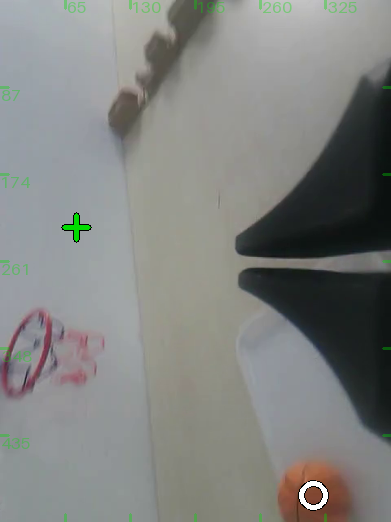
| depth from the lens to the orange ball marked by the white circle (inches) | 13.5 |
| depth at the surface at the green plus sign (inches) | 29.0 |
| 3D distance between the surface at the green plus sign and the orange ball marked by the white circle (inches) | 22.1 |
